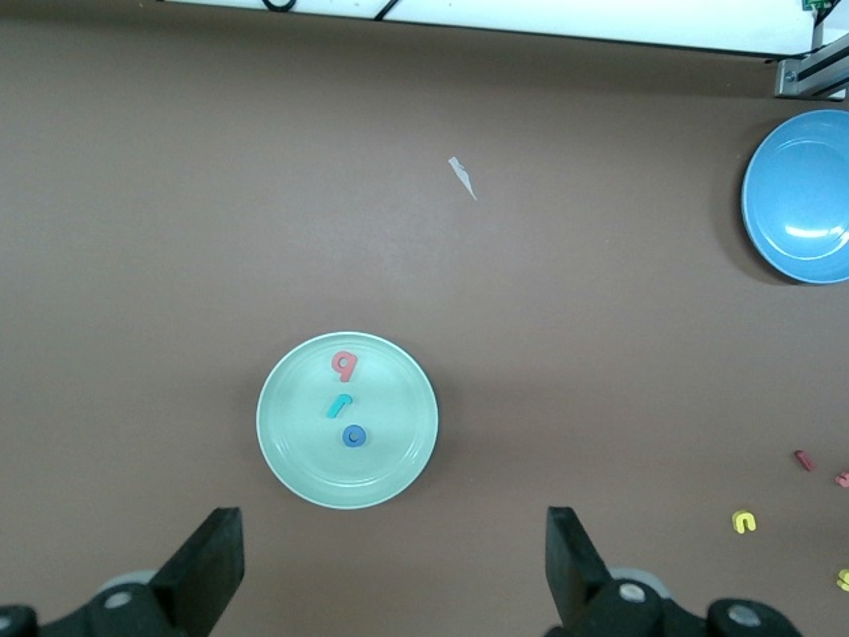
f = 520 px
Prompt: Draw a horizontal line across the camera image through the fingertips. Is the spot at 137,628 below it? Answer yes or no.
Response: Yes.

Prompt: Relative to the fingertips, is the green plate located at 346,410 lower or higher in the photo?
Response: Higher.

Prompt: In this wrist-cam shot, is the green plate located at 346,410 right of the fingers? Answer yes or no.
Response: No.

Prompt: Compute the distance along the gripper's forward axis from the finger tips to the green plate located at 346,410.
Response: About 42 cm.

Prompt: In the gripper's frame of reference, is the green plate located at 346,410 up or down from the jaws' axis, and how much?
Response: 7 cm down.

